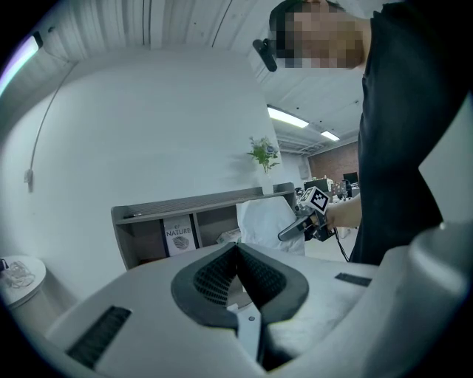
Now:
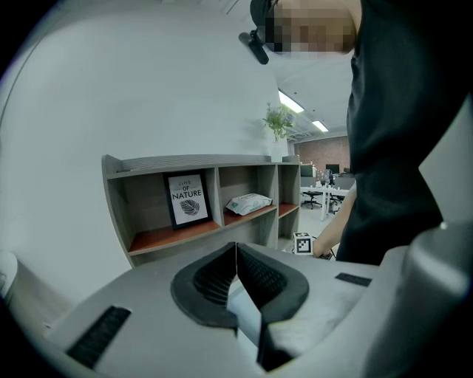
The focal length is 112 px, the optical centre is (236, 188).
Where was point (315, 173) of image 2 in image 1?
[330, 187]
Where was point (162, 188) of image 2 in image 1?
[158, 227]
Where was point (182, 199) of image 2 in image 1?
[174, 236]
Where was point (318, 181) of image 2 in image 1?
[335, 195]
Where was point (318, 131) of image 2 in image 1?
[329, 141]
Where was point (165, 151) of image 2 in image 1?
[160, 197]
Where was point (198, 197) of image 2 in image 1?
[187, 234]
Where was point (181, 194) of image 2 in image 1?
[173, 232]
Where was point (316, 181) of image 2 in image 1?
[333, 196]
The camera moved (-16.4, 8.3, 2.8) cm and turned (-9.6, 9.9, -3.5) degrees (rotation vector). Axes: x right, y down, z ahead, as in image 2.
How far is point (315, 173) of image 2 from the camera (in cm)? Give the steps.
Match in image 1: (330, 187)
Lens distortion: too large to triangulate
Estimated depth ≈ 239.2 cm
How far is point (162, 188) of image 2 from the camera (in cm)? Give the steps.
Match in image 1: (158, 227)
Lens distortion: too large to triangulate
Estimated depth ≈ 36.5 cm
